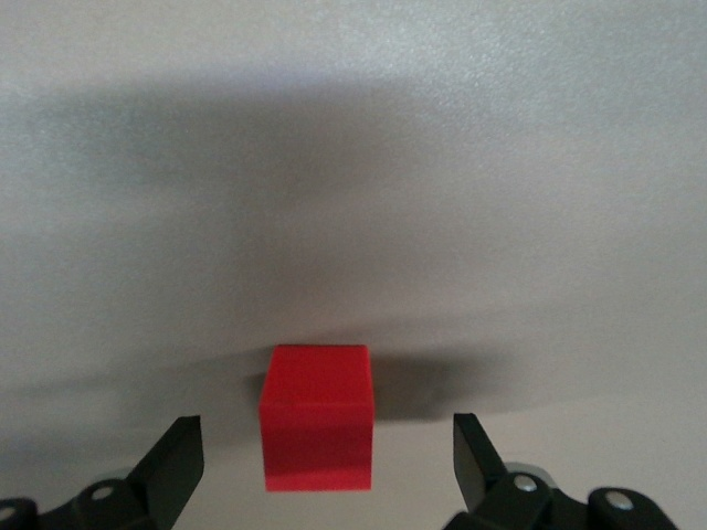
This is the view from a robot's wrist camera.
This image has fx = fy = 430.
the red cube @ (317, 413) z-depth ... 130 mm.
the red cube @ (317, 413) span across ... 35 mm.
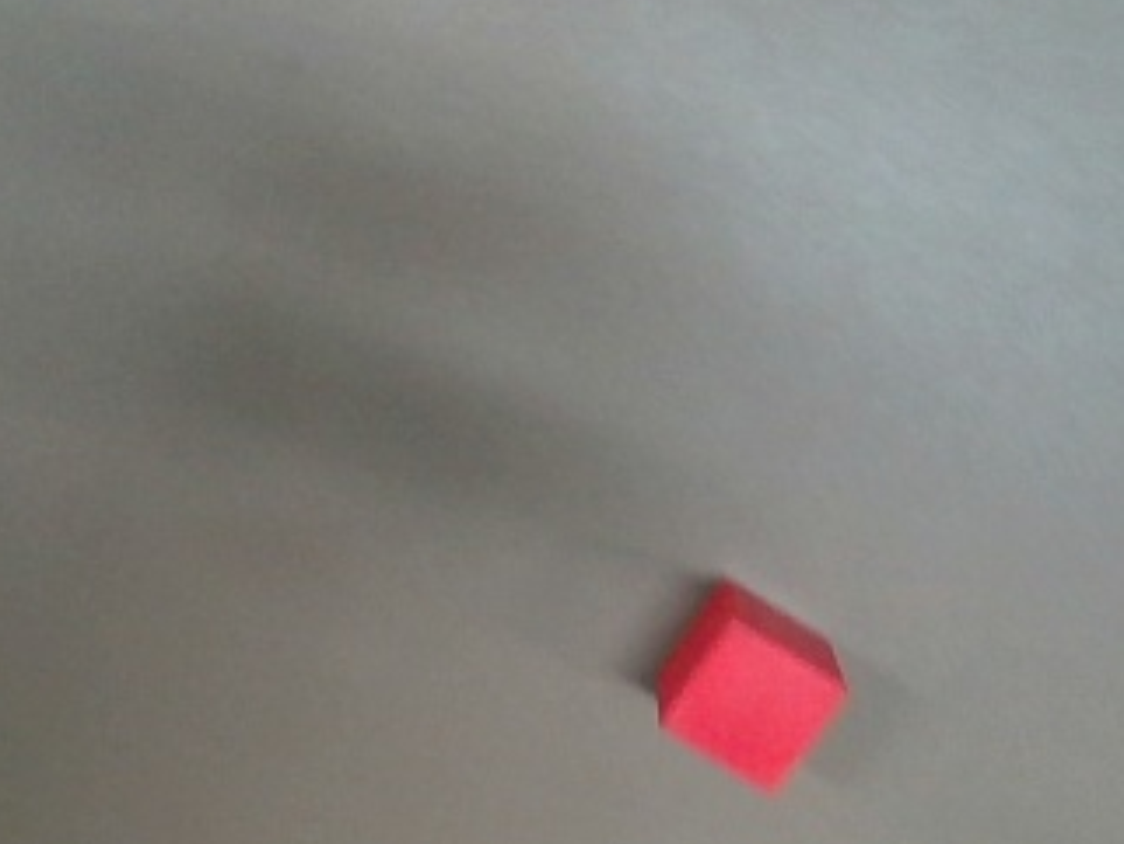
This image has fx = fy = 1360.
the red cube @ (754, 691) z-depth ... 346 mm.
